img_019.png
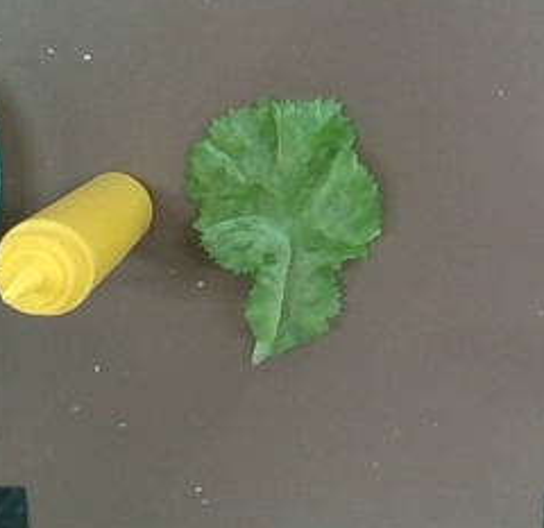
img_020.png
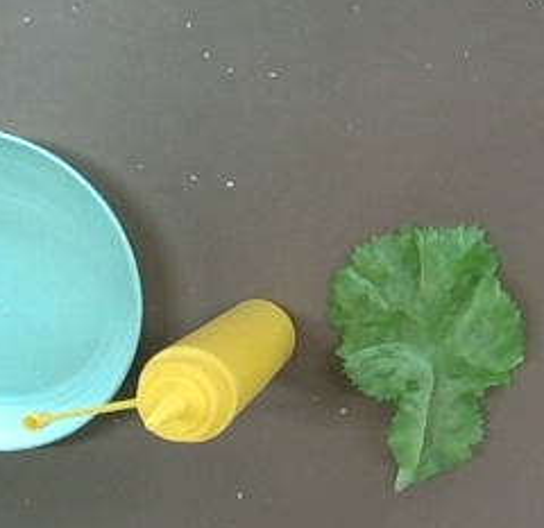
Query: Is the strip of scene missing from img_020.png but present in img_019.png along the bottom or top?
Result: Bottom.
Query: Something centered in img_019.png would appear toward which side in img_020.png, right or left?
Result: Right.
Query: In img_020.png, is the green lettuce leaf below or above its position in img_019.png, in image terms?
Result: Below.
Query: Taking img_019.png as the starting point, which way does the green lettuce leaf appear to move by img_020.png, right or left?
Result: Right.
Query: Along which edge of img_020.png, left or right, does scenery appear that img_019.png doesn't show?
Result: Left.
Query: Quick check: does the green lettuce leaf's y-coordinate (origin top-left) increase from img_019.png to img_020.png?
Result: Yes.
